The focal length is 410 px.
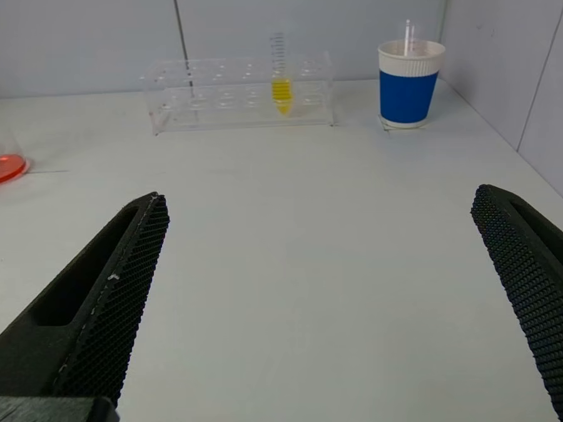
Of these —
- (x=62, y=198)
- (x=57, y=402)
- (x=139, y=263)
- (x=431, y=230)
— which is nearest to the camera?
(x=57, y=402)

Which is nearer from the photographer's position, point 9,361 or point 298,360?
point 9,361

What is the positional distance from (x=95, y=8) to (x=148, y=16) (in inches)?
3.04

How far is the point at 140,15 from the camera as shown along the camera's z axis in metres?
0.617

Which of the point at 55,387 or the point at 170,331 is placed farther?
the point at 170,331

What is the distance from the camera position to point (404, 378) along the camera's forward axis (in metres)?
0.237

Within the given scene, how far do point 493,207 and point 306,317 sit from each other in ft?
0.623

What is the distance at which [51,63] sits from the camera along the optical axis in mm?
659

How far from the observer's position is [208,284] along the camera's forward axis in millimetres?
310

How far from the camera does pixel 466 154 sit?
452 mm

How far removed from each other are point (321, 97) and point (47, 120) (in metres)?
0.400

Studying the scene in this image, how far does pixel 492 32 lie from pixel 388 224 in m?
0.312

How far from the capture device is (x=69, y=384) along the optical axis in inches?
2.78

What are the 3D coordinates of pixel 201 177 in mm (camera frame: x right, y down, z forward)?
(-86, -36, 441)

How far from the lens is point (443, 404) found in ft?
0.729

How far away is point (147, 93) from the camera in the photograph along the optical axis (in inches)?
21.13

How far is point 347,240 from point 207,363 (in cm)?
15.2

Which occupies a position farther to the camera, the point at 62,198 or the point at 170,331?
the point at 62,198

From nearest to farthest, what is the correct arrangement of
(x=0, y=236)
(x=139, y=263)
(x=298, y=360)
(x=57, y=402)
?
(x=57, y=402) < (x=139, y=263) < (x=298, y=360) < (x=0, y=236)

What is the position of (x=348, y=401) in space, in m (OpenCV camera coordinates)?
(0.038, 0.108, 0.228)

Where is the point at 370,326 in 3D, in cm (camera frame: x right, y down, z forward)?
(5.9, 7.7, 26.9)

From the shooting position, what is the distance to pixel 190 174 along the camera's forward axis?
1.467 ft

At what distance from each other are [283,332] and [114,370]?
7.53 inches
